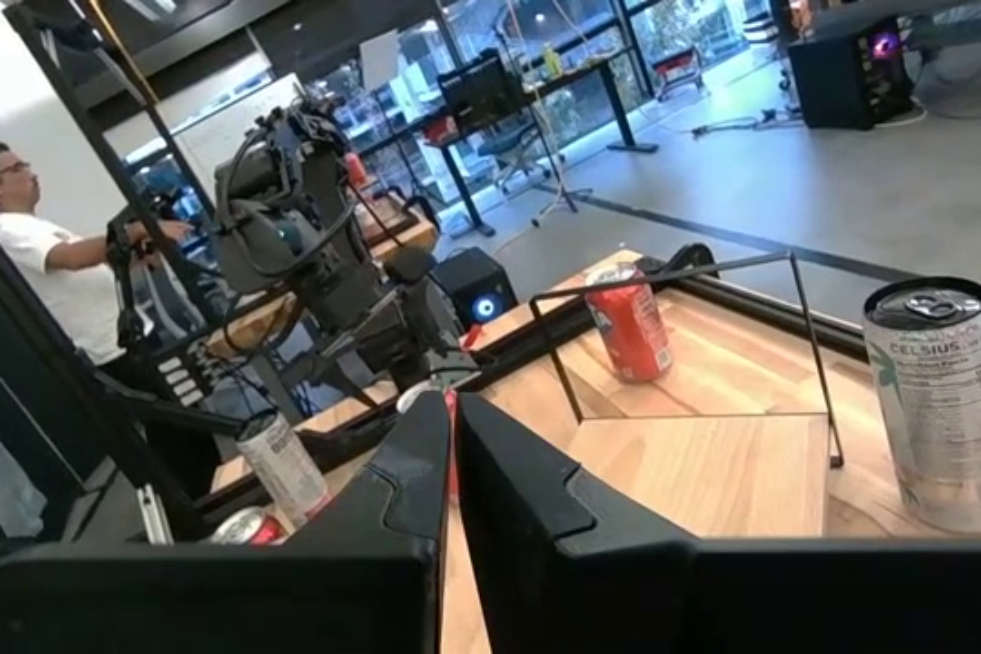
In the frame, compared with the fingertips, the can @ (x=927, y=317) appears higher.
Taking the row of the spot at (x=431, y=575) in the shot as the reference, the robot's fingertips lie above it.
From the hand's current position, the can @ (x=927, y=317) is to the right.
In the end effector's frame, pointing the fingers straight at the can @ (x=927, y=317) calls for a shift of 10.2 inches right and 1.9 inches down.
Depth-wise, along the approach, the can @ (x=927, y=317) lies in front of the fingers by 7.5 inches.
